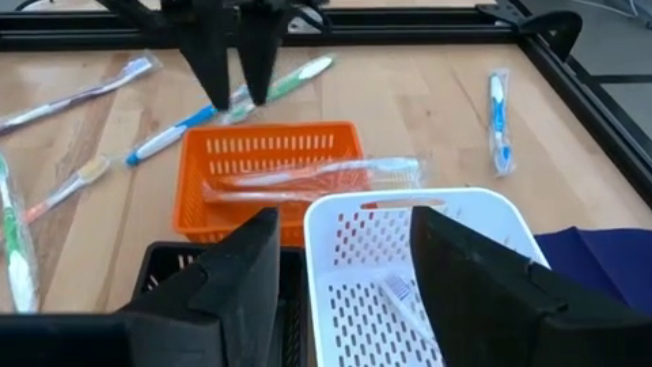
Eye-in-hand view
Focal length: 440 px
What tool-frame translation puts the tip on the toothbrush at (16, 235) in cm?
Answer:
left 24.1 / down 13.4 / forward 20.8
How far to the left or right of where the gripper is pointing is the orange bin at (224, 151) in cm?
Answer:
left 8.1
Along the approach direction, how far must the gripper still advance to reach the orange bin in cm? Leave out the unit.
Answer:
27.9
